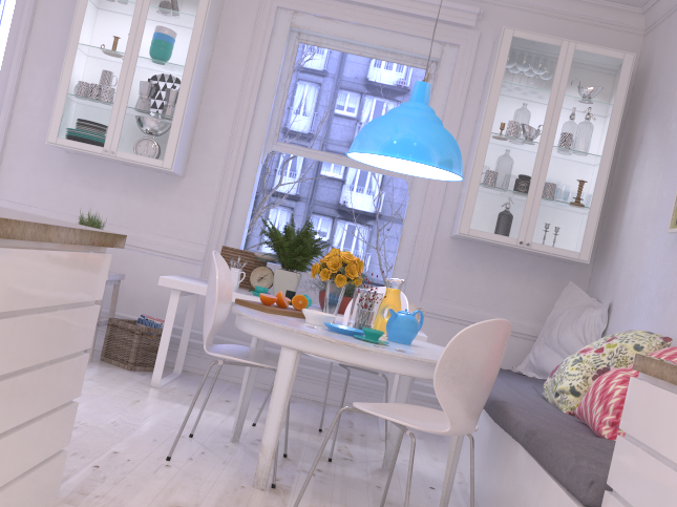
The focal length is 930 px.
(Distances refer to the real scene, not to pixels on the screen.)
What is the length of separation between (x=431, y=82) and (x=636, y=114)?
52.3 inches

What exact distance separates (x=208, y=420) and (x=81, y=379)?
5.95 ft

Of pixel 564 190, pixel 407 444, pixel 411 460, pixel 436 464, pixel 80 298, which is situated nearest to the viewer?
pixel 80 298

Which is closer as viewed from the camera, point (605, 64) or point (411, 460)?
point (411, 460)

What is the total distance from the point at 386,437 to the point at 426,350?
869 millimetres

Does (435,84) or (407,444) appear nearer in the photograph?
(407,444)

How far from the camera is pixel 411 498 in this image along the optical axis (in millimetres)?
3956

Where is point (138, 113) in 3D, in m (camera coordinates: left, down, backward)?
(1.25, -0.87, -5.76)

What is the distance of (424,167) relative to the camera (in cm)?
461

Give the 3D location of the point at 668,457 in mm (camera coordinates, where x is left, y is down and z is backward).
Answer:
(-760, 470, -2165)

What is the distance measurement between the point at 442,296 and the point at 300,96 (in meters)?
1.65

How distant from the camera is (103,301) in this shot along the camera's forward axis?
615 centimetres

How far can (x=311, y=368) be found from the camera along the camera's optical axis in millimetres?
6049

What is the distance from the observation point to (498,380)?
16.2 feet

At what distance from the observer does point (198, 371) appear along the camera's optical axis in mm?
6064

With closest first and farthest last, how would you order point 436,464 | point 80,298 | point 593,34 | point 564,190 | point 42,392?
point 42,392
point 80,298
point 436,464
point 564,190
point 593,34

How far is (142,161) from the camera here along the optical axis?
5.76 meters

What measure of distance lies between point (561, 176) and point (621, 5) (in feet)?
4.14

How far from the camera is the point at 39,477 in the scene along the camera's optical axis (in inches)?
104

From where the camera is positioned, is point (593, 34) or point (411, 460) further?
point (593, 34)

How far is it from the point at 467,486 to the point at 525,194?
2004 mm

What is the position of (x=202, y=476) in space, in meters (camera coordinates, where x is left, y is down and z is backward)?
(0.52, 0.85, -3.53)

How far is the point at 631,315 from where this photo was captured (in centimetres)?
504
